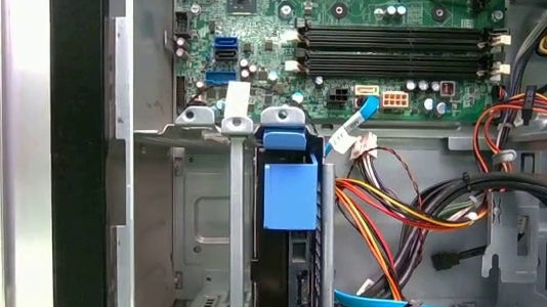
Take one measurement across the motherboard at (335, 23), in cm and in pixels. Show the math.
True span ≈ 24.4 cm
Endpoints: (175, 23), (503, 23)
Apparent span = 503 - 175 = 328 px
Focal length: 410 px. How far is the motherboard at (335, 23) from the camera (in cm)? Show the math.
Depth = focal length × true span / apparent span = 410 × 24.4 / 328 = 30.5 cm
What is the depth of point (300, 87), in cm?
30.0
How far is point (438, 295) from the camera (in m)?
0.33
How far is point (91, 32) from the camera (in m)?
0.14
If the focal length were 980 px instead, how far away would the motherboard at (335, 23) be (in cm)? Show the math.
Depth = focal length × true span / apparent span = 980 × 24.4 / 328 = 72.9 cm
